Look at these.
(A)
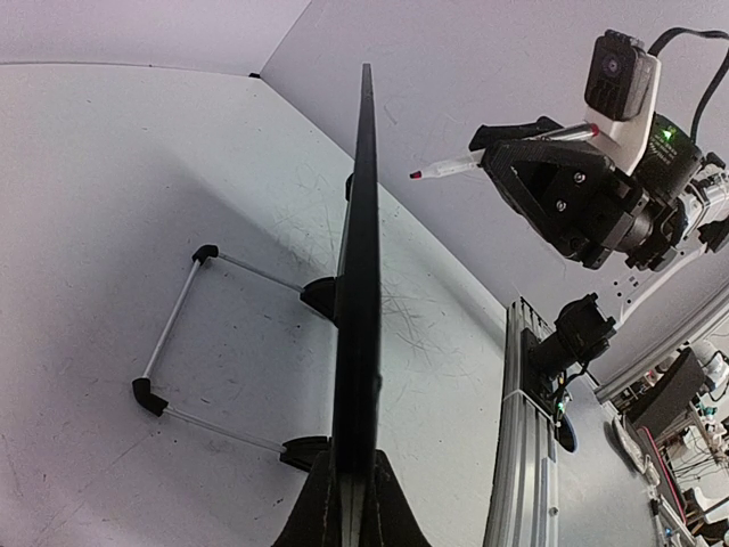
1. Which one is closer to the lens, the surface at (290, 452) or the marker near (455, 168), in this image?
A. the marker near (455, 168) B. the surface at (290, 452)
A.
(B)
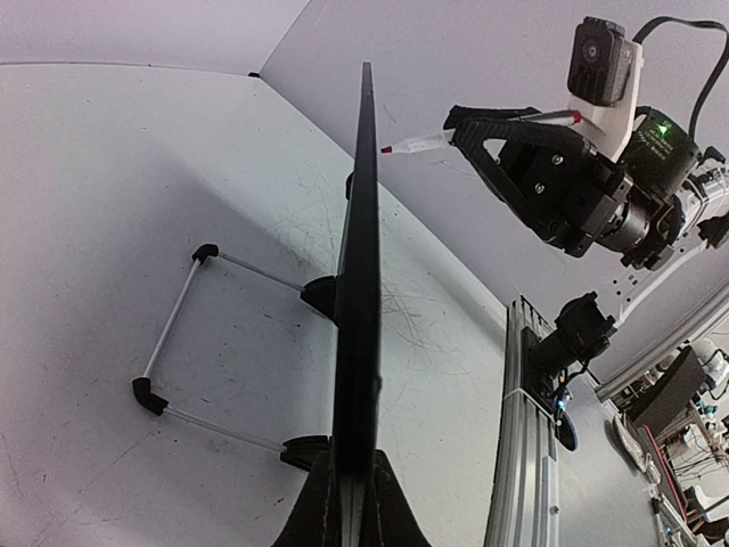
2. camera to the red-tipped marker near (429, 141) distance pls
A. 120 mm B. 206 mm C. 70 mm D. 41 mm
B.
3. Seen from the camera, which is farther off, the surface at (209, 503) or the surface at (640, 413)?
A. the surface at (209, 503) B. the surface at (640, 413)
B.
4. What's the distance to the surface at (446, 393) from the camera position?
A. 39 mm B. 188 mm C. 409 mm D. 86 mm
C.
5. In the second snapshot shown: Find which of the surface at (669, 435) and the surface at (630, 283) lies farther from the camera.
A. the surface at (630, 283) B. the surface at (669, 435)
B.
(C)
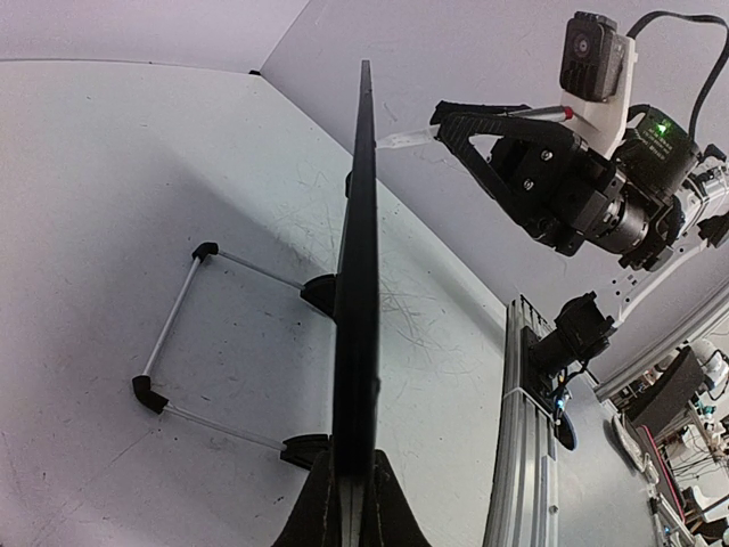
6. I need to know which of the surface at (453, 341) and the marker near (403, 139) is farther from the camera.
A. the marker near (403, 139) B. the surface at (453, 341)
B.
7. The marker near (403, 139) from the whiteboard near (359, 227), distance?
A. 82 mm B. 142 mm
B.
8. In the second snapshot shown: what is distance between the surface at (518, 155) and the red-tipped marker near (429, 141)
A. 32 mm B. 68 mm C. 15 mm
B.
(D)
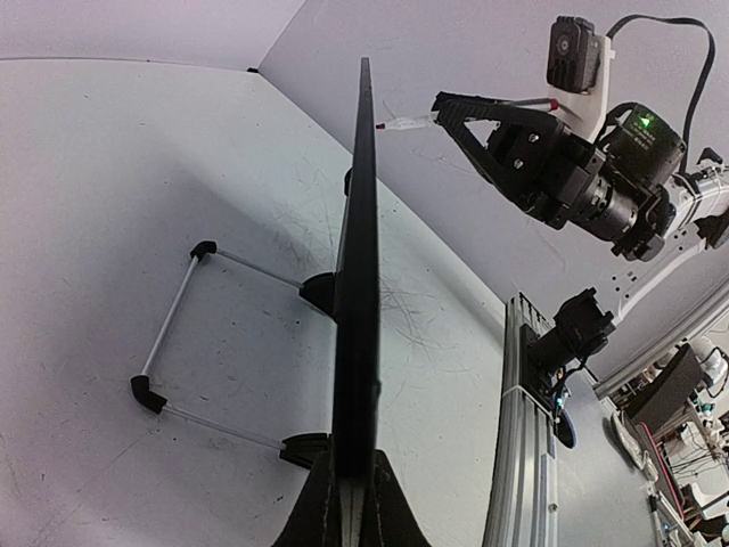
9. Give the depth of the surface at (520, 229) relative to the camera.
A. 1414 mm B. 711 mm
B.
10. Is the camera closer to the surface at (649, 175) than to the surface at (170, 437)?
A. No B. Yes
A.
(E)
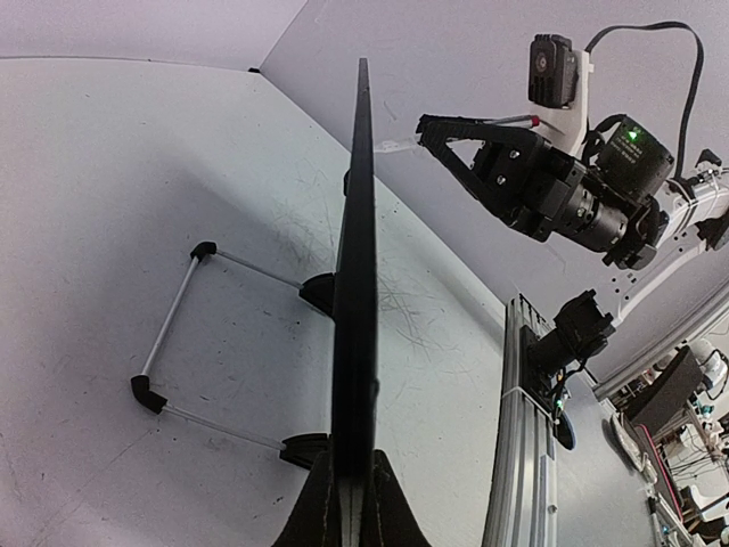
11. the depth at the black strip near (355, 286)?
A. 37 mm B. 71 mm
B.
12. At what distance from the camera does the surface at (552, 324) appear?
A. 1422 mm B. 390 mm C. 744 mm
C.
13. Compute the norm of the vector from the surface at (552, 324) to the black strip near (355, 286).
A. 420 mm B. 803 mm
B.
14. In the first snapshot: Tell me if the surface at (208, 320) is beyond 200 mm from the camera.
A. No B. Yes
B.
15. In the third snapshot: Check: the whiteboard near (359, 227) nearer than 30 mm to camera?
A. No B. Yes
A.
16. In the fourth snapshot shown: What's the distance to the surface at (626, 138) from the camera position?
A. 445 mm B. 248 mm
B.
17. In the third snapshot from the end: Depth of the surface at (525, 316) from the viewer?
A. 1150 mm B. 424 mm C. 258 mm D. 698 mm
D.
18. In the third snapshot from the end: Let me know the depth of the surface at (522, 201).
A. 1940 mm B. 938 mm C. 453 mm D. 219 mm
D.
